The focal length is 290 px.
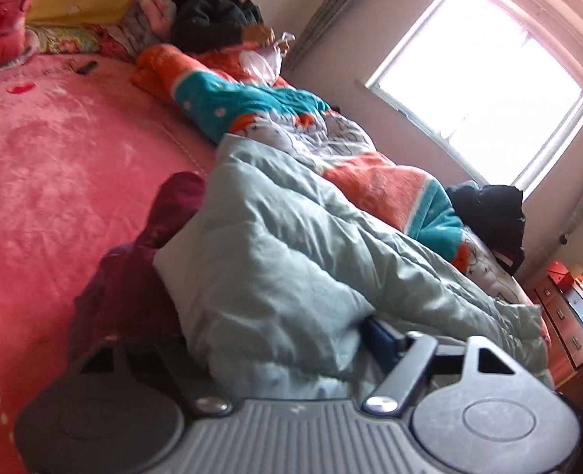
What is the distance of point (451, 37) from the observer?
145.5 centimetres

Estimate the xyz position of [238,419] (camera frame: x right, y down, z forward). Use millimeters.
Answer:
(-12, 40, 54)

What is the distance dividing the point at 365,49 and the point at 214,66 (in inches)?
58.80

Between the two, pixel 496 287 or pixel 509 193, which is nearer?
pixel 496 287

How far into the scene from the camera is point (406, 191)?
2.097 ft

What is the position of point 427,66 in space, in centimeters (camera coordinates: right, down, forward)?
(94.7, -121.5, 161.8)

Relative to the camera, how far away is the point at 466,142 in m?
1.64

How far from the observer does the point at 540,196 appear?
4.514 ft

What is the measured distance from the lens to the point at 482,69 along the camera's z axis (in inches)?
56.04

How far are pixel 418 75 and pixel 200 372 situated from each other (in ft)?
7.21

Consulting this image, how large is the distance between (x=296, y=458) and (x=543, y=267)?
2.13 m

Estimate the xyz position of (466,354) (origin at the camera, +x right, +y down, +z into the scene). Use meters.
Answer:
(0.055, 0.036, 0.074)

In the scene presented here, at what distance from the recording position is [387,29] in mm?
1608

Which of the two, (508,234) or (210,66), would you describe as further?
(210,66)

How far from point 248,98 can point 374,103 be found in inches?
60.25

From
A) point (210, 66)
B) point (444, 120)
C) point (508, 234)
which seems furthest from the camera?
point (444, 120)

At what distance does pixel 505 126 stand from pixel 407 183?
1.54m

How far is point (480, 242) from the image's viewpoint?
2.052 feet

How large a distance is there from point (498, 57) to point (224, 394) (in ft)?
7.60

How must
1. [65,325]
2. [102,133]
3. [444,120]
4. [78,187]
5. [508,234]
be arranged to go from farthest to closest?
[444,120]
[508,234]
[102,133]
[78,187]
[65,325]

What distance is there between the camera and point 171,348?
0.08 meters

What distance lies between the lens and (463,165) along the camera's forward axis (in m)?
1.66

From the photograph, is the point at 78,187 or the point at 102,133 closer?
the point at 78,187
